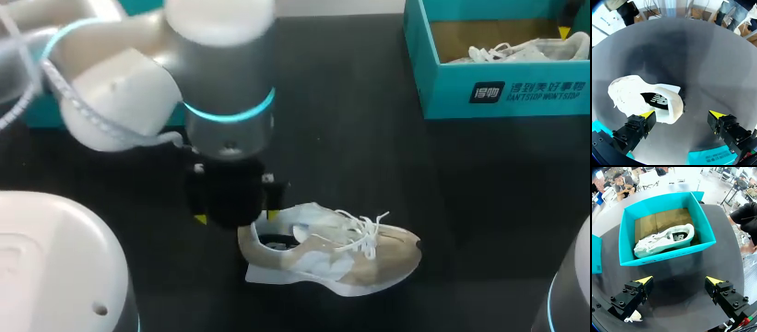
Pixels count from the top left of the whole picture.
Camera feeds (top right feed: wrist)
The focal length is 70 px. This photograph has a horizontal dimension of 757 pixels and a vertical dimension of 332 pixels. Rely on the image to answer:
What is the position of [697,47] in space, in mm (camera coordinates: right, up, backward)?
(80, 126, -228)

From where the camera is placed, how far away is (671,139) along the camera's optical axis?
24.3 cm

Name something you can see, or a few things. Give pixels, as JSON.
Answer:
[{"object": "shoe", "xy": [638, 97]}]

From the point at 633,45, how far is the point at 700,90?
319 mm

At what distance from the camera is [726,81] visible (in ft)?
0.740

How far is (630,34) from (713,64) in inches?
15.57

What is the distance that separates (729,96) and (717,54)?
173mm

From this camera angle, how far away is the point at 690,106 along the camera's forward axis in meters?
0.235

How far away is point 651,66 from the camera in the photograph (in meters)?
0.239

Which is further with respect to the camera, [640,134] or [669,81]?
[669,81]

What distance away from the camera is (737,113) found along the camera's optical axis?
223 mm

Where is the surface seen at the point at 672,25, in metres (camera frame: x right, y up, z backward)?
(-0.015, 0.236, -0.230)

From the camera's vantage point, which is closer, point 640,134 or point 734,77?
point 640,134

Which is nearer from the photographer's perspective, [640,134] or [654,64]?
[640,134]

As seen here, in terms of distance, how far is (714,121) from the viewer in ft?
0.249

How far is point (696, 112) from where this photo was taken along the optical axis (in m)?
0.234

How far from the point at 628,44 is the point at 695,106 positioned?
0.379 metres

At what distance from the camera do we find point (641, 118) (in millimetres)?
76
